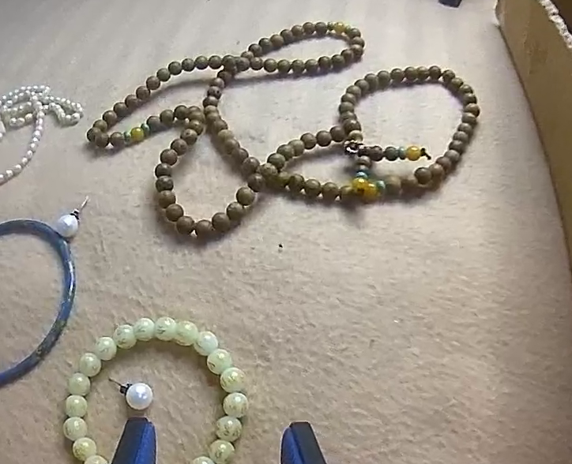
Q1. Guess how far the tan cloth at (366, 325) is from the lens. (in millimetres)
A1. around 156 millimetres

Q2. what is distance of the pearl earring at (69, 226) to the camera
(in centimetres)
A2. around 17.7 centimetres

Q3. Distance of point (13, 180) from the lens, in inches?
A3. around 7.9 inches

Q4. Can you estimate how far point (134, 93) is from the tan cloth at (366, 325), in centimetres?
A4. around 15.1 centimetres

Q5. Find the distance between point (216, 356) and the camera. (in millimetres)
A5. around 147 millimetres

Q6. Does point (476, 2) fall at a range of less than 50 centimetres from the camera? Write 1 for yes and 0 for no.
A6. 1

